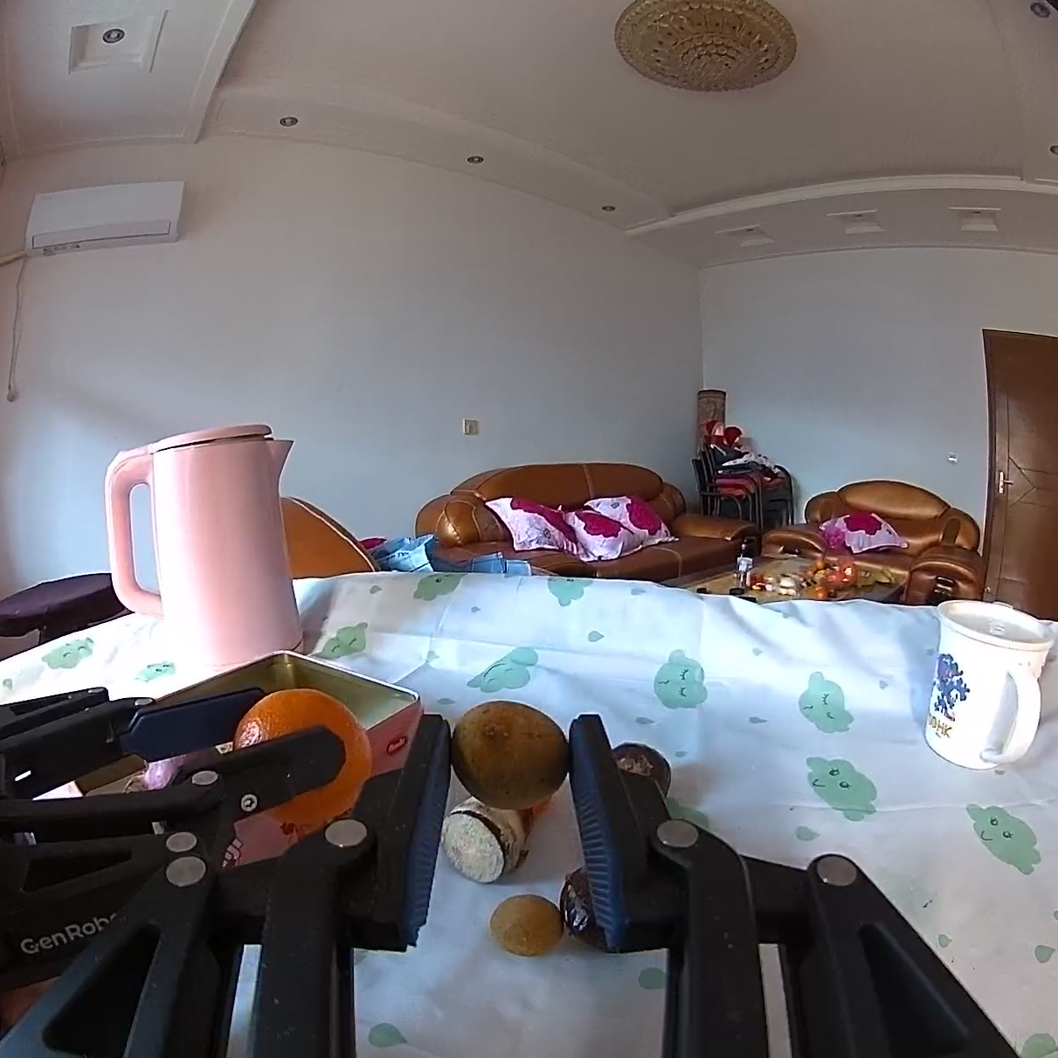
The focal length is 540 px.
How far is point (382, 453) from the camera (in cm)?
276.2
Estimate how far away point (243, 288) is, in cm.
211.5
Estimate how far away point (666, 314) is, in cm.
396.0
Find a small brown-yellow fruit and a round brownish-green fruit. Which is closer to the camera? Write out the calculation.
Small brown-yellow fruit: pixel (525, 927), depth ≈ 17.2 cm
Round brownish-green fruit: pixel (510, 757), depth ≈ 11.1 cm
Depths: 11.1 < 17.2
Closer: round brownish-green fruit
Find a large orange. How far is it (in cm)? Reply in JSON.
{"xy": [292, 709], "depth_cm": 16.2}
